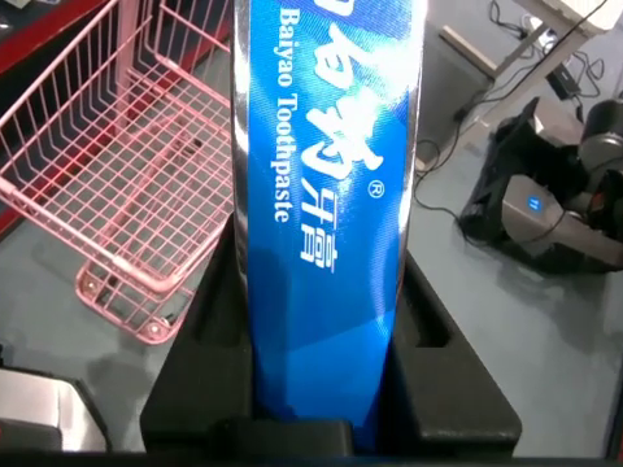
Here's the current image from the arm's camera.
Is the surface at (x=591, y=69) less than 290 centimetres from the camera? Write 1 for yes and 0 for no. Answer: 1
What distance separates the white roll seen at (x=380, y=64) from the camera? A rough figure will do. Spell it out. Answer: Not in frame
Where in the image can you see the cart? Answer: (x=116, y=169)
